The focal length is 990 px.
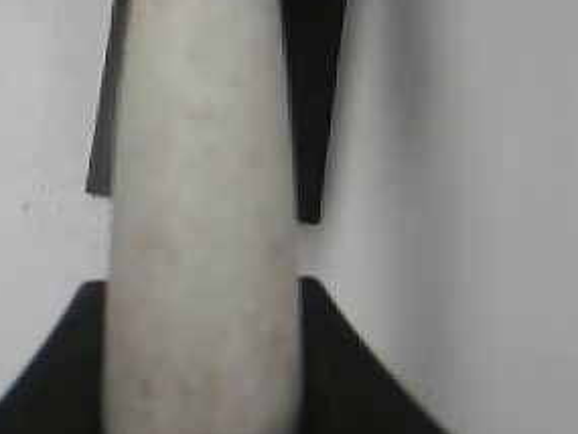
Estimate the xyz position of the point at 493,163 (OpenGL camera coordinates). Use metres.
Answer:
(0.068, 0.018, -0.336)

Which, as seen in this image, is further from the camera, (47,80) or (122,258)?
(47,80)

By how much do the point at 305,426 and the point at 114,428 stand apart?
0.02 m

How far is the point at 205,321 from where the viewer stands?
0.285 ft

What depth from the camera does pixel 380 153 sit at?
1.100 ft

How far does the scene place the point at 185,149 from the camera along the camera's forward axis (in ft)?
0.30

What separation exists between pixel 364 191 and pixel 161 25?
241 mm

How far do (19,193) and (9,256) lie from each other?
2.1 centimetres

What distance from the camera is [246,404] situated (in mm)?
87

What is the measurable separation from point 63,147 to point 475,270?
14.3 centimetres

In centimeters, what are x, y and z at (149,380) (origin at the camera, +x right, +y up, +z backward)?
(-1.2, -1.4, -8.6)

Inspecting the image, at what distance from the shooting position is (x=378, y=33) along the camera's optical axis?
0.34 metres

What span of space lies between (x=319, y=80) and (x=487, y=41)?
59 millimetres

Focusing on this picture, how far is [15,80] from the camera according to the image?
13.08 inches

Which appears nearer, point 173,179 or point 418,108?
point 173,179

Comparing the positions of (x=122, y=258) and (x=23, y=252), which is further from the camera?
(x=23, y=252)

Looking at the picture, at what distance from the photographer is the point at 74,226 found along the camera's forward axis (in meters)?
0.33

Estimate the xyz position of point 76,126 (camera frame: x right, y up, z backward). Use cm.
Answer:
(-7.2, 3.1, -33.2)

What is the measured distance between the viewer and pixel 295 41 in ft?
1.08

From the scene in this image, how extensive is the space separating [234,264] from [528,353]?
0.26 metres

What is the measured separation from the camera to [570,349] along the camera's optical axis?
33.5 centimetres
